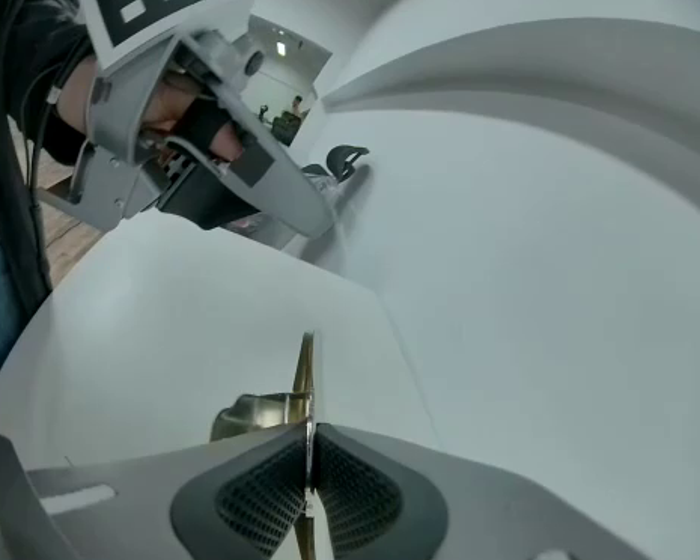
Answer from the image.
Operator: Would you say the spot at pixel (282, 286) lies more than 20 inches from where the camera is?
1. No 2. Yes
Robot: 1. No
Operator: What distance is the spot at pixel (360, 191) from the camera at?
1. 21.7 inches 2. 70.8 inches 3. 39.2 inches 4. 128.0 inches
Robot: 3. 39.2 inches
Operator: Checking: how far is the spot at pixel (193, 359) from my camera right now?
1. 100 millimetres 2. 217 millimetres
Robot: 2. 217 millimetres
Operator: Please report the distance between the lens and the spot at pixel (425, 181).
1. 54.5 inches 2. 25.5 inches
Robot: 2. 25.5 inches
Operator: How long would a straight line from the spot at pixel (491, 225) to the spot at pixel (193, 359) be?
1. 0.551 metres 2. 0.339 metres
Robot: 1. 0.551 metres
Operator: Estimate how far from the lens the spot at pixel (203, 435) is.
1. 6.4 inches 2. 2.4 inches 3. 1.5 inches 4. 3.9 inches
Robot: 1. 6.4 inches
